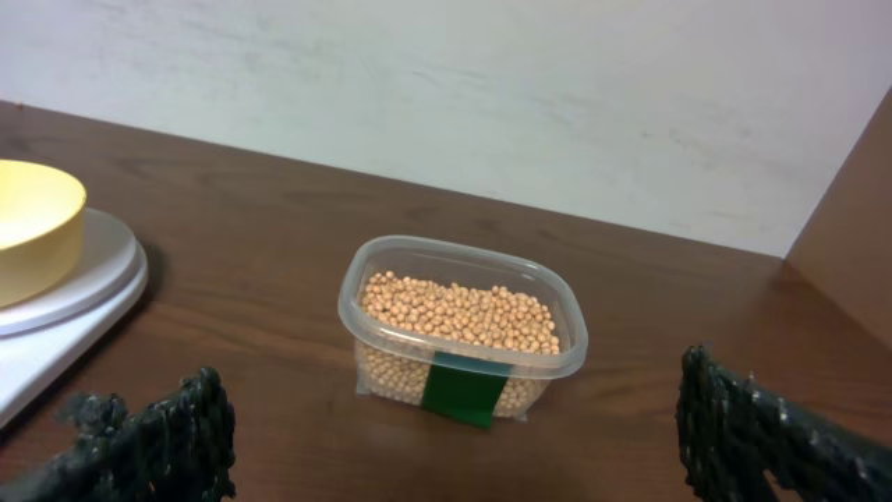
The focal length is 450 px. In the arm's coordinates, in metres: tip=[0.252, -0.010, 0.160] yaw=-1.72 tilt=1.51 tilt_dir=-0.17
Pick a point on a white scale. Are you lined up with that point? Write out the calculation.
White scale: pixel (53, 322)
Going straight down, the gripper lands: below the picture
Gap right in the picture ≈ -0.210 m
Gap up in the picture ≈ 0.147 m
Picture right, in the arm's axes = (cos(yaw), sin(yaw)) = (cos(-1.72), sin(-1.72)) = (-0.149, -0.989)
Picture up, in the arm's axes = (-sin(yaw), cos(yaw)) = (0.989, -0.149)
Move = gap right * picture right + gap up * picture up = -0.210 * (-0.149, -0.989) + 0.147 * (0.989, -0.149) = (0.177, 0.186) m
Target = tip + move = (0.252, -0.010) + (0.177, 0.186) = (0.429, 0.176) m
Length of the move = sqrt(0.177^2 + 0.186^2) = 0.257 m
Lined up (within 0.02 m)? 0.257 >= 0.02, so no
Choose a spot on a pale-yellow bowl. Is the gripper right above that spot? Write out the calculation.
Pale-yellow bowl: pixel (42, 193)
Going straight down, the gripper lands: below the picture
Gap right in the picture ≈ -0.257 m
Gap up in the picture ≈ 0.215 m
Picture right, in the arm's axes = (cos(yaw), sin(yaw)) = (cos(-1.72), sin(-1.72)) = (-0.149, -0.989)
Picture up, in the arm's axes = (-sin(yaw), cos(yaw)) = (0.989, -0.149)
Move = gap right * picture right + gap up * picture up = -0.257 * (-0.149, -0.989) + 0.215 * (0.989, -0.149) = (0.251, 0.222) m
Target = tip + move = (0.252, -0.010) + (0.251, 0.222) = (0.503, 0.212) m
Length of the move = sqrt(0.251^2 + 0.222^2) = 0.335 m
Lined up (within 0.02 m)? 0.335 >= 0.02, so no
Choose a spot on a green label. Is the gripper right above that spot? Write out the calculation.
Green label: pixel (463, 391)
Going straight down, the gripper lands: below the picture
Gap right in the picture ≈ 0.039 m
Gap up in the picture ≈ 0.133 m
Picture right, in the arm's axes = (cos(yaw), sin(yaw)) = (cos(-1.72), sin(-1.72)) = (-0.149, -0.989)
Picture up, in the arm's axes = (-sin(yaw), cos(yaw)) = (0.989, -0.149)
Move = gap right * picture right + gap up * picture up = 0.039 * (-0.149, -0.989) + 0.133 * (0.989, -0.149) = (0.126, -0.058) m
Target = tip + move = (0.252, -0.010) + (0.126, -0.058) = (0.378, -0.068) m
Length of the move = sqrt(0.126^2 + (-0.058)^2) = 0.139 m
Lined up (within 0.02 m)? 0.139 >= 0.02, so no
